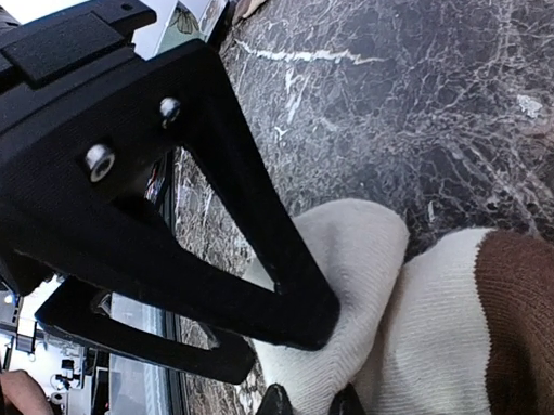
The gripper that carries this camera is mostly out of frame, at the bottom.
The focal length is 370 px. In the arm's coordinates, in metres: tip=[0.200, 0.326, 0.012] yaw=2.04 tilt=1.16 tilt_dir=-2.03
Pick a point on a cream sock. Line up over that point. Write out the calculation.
Cream sock: at (449, 321)
Spot straight below the gripper: (362, 395)
Gap right in the image ≈ 0.040 m
Gap up in the image ≈ 0.019 m
Image right, in the arm's axes = (cos(yaw), sin(yaw)) = (cos(2.04), sin(2.04)) = (-0.452, 0.892)
Image up, in the arm's axes = (-sin(yaw), cos(yaw)) = (-0.892, -0.452)
Move = gap right × image right + gap up × image up = 0.040 × (-0.452, 0.892) + 0.019 × (-0.892, -0.452) = (-0.035, 0.027) m
Target = tip + move = (0.200, 0.326) + (-0.035, 0.027) = (0.165, 0.353) m
Length of the move = √((-0.035)² + 0.027²) = 0.044 m
Already lined up (within 0.02 m)? 0.044 ≥ 0.02, so no
